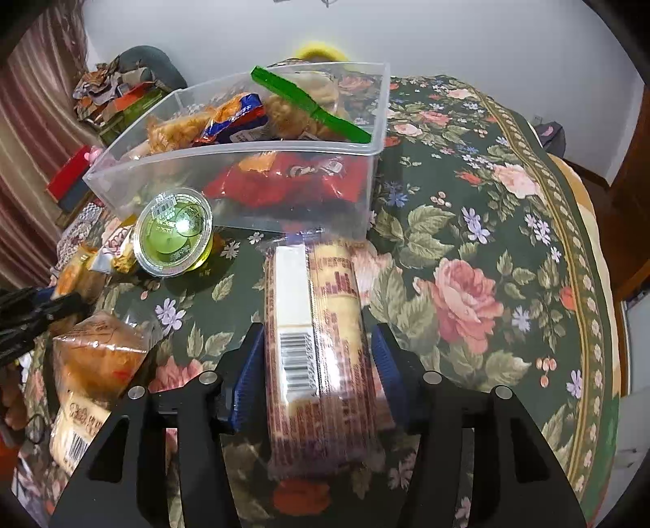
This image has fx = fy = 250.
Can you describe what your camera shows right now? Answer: Two black gripper jaws with blue inner pads are on either side of a clear-wrapped snack pack on a floral-covered table, with a plastic bin of packaged food, a round green-labelled container and other wrapped food nearby.
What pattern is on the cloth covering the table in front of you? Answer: Flowers and leaves
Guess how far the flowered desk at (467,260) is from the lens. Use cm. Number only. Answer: 13.6
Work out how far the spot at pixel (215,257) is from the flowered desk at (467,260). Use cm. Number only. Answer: 16.5
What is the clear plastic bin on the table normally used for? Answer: It is normally used for storing and organising items such as packaged snacks.
